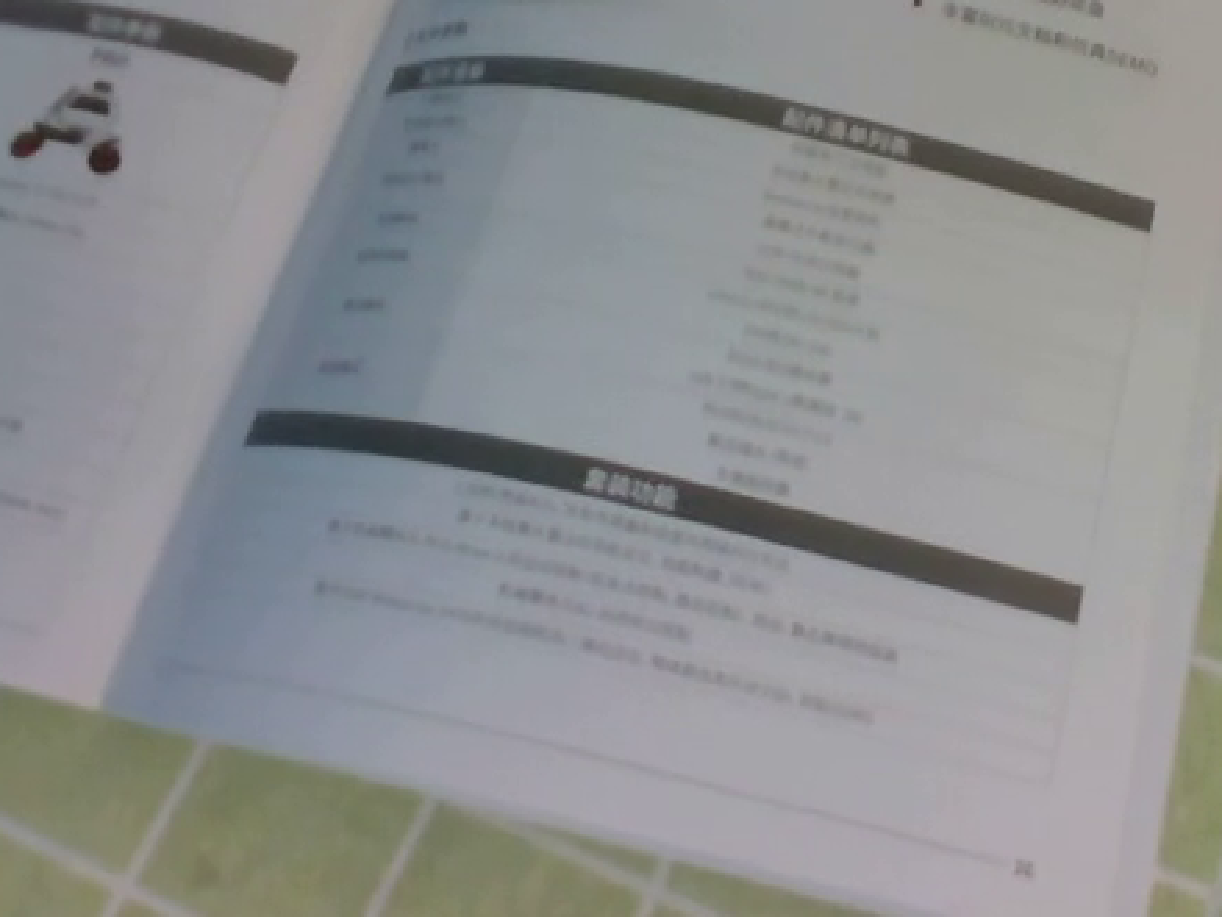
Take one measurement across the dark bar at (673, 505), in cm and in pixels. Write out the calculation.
Real span ≈ 17.8 cm
Opposite edges: (256, 416), (1082, 594)
Span in the image = √((1082 - 256)² + (594 - 416)²) = 845 px
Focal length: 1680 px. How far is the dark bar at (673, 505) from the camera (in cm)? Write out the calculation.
Depth = focal length · real span / span in the image = 1680 · 17.8 / 845 = 35.4 cm
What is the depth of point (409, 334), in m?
0.360
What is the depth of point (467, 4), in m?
0.397
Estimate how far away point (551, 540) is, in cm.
33.6
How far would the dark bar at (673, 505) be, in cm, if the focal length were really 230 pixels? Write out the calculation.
Depth = focal length · real span / span in the image = 230 · 17.8 / 845 = 4.8 cm
